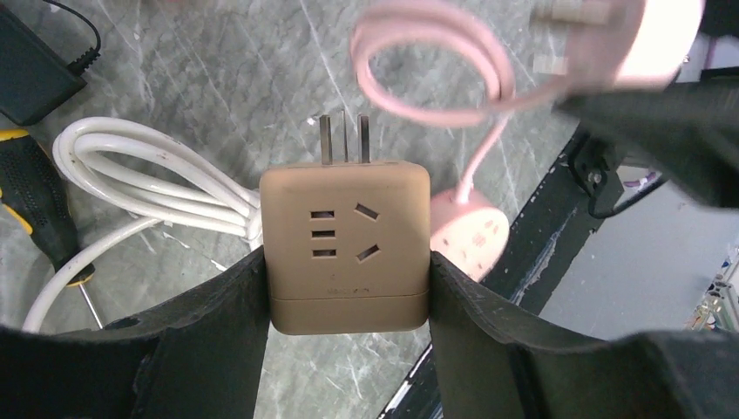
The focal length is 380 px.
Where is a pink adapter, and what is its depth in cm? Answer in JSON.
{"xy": [629, 35], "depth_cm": 9.6}
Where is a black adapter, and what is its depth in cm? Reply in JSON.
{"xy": [42, 80], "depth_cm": 17.2}
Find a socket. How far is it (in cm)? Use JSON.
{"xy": [345, 209], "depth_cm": 12.0}
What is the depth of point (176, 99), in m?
0.22
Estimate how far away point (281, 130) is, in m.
0.25
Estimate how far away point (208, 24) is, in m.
0.22
